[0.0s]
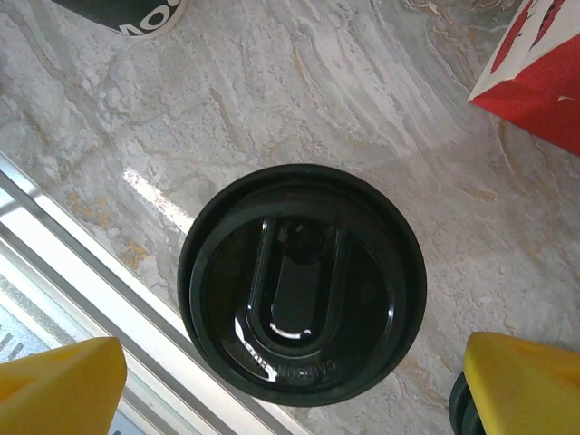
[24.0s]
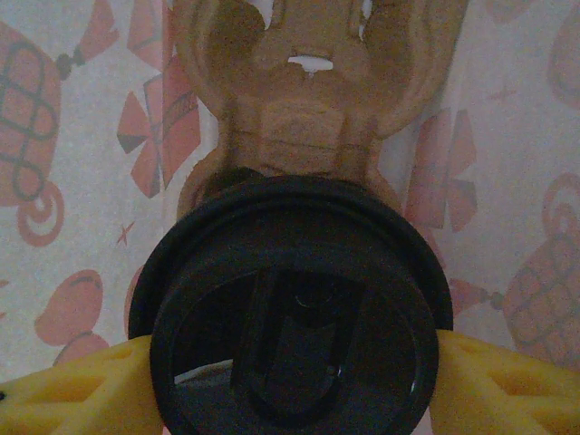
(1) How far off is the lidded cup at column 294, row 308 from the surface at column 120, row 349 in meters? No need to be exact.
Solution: 0.04 m
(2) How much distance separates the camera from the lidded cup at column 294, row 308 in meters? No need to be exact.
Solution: 0.08 m
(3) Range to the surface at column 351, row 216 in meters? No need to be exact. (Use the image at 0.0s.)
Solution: 0.11 m
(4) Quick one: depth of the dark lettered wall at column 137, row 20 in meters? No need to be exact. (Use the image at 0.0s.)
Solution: 0.20 m
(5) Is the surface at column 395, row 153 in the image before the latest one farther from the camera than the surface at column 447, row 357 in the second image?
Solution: yes
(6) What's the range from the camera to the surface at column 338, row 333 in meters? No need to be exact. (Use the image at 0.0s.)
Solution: 0.11 m
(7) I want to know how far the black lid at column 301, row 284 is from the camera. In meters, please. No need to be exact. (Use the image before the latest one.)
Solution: 0.11 m
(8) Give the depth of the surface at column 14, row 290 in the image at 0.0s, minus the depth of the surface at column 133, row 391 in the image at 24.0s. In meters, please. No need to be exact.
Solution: 0.19 m
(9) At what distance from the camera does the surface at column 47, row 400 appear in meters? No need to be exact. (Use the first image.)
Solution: 0.07 m
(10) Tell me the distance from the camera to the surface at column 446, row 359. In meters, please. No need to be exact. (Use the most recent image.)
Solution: 0.08 m
